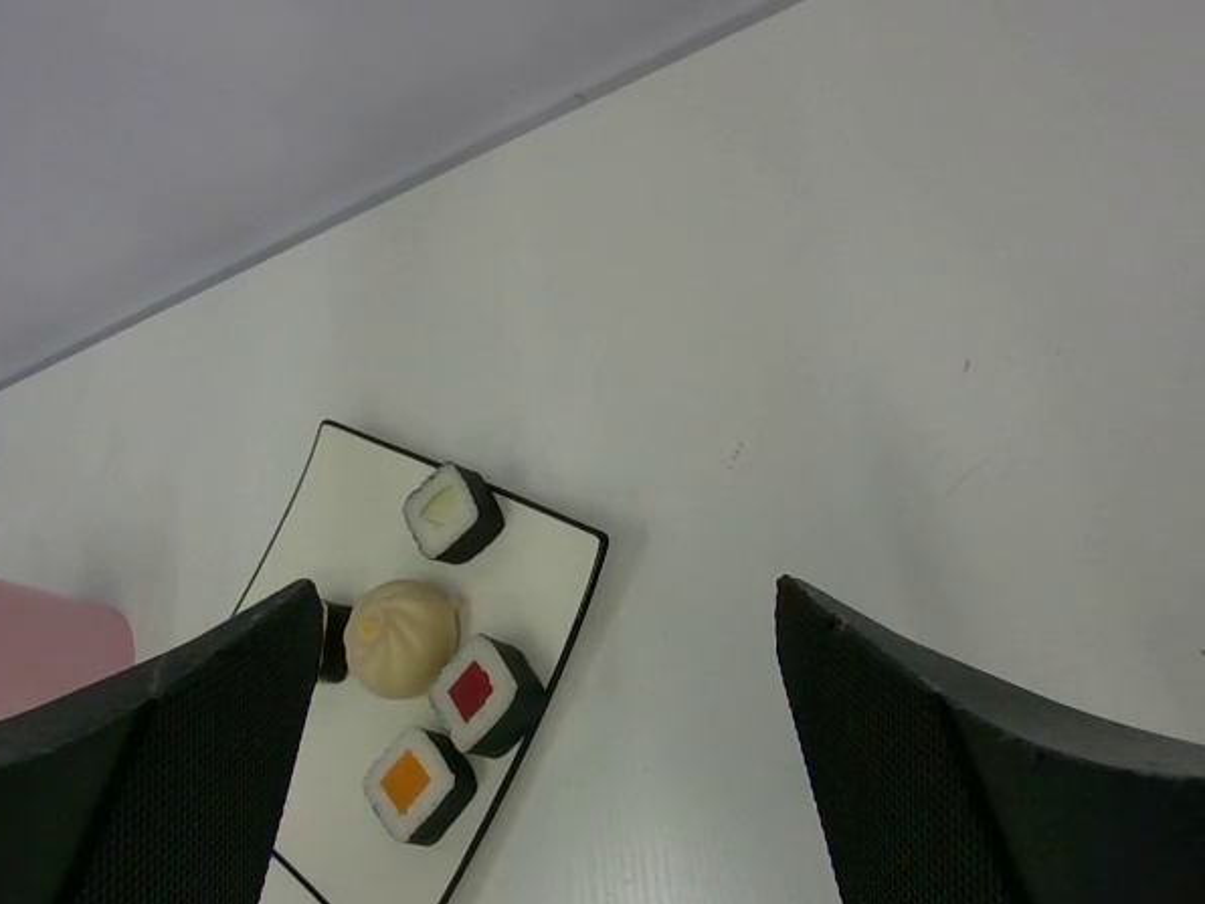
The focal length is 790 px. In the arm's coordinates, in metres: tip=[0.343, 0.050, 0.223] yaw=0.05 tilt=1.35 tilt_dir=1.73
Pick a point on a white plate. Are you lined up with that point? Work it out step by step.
White plate: at (366, 536)
Where the gripper would land if lowered straight down: (784, 743)
Error right in the picture ≈ -0.217 m
Error up in the picture ≈ 0.129 m
Picture right, in the arm's axes = (cos(yaw), sin(yaw)) = (cos(0.05), sin(0.05)) = (0.999, 0.050)
Picture up, in the arm's axes = (-sin(yaw), cos(yaw)) = (-0.050, 0.999)
Move = error right × picture right + error up × picture up = -0.217 × (0.999, 0.050) + 0.129 × (-0.050, 0.999) = (-0.223, 0.118) m
New position = tip + move = (0.343, 0.050) + (-0.223, 0.118) = (0.120, 0.168) m
Distance to move = √((-0.223)² + 0.118²) = 0.252 m
Lined up (within 0.02 m)? 0.252 ≥ 0.02, so no
